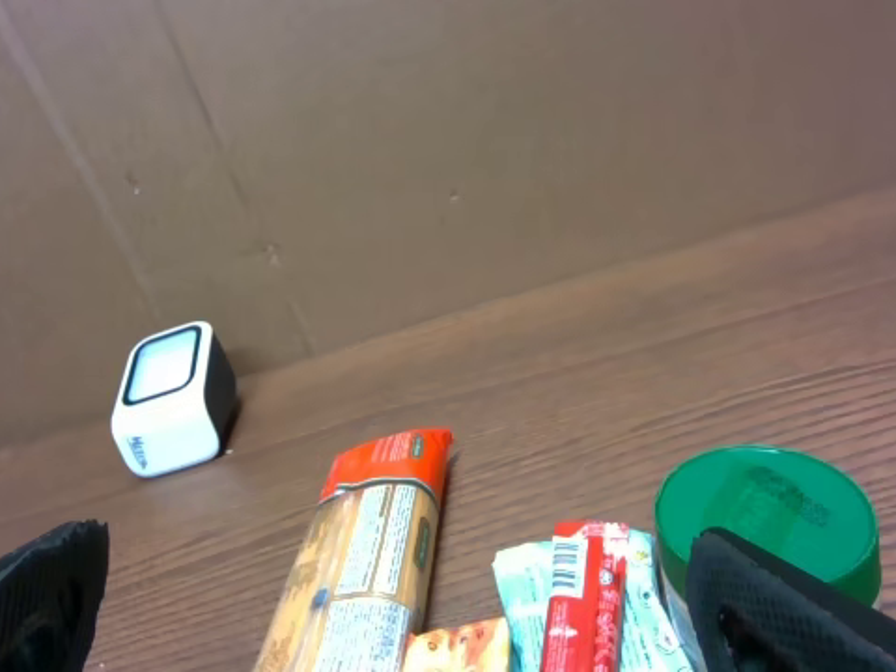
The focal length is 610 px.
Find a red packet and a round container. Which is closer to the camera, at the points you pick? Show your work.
Red packet: pixel (581, 581), depth ≈ 25.4 cm
Round container: pixel (760, 491), depth ≈ 20.4 cm
Comparison: 20.4 < 25.4
Closer: round container
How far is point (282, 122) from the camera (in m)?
0.56
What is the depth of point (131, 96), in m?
0.55
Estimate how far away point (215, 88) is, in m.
0.55
